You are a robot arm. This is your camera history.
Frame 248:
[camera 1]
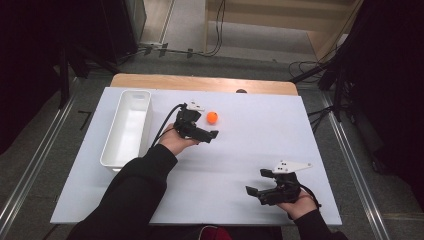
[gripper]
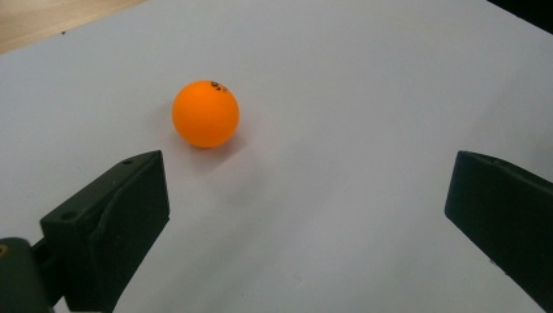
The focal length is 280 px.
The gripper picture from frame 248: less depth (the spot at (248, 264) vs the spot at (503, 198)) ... The spot at (503, 198)
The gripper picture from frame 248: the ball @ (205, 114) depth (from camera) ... 16.2 centimeters
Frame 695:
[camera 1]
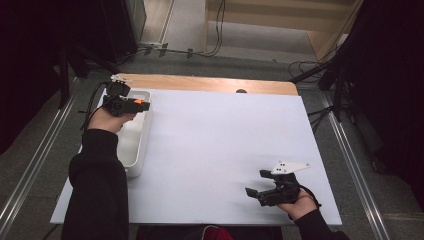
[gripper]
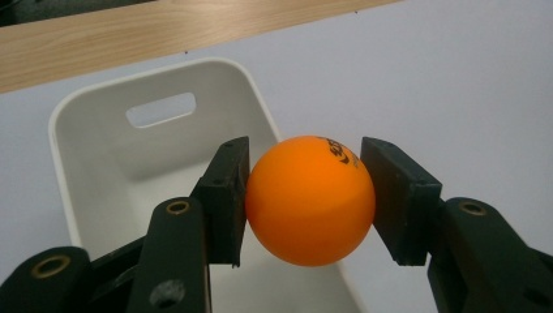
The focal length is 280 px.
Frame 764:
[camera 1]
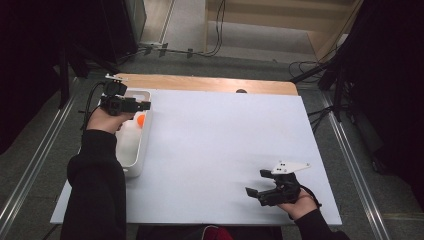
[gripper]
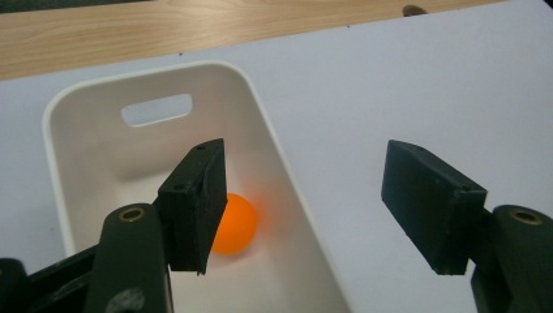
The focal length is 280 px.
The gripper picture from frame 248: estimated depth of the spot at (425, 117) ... 23.1 centimeters
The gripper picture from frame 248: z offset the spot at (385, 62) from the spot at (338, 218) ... 8.2 centimeters
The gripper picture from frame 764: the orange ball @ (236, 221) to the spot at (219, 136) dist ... 6.3 centimeters
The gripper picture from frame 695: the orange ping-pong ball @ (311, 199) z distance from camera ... 7.1 centimeters
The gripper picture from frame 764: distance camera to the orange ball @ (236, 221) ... 20.1 centimeters
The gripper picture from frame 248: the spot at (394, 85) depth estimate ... 24.4 centimeters
